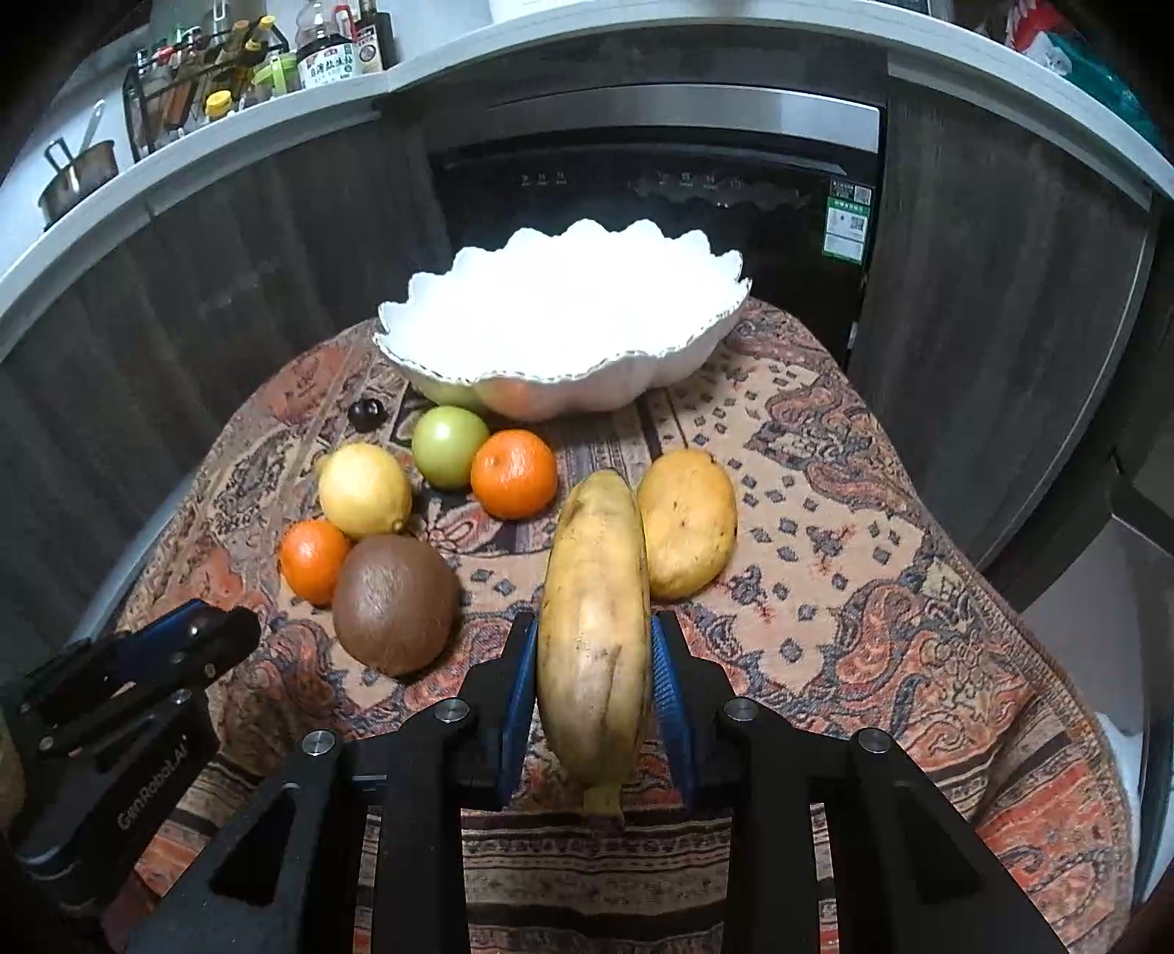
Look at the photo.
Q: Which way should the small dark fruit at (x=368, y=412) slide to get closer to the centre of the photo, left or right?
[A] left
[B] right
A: [B] right
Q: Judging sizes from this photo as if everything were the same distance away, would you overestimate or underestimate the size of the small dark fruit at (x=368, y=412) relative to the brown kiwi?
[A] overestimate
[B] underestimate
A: [B] underestimate
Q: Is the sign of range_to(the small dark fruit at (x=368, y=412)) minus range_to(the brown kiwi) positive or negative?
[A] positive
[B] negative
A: [A] positive
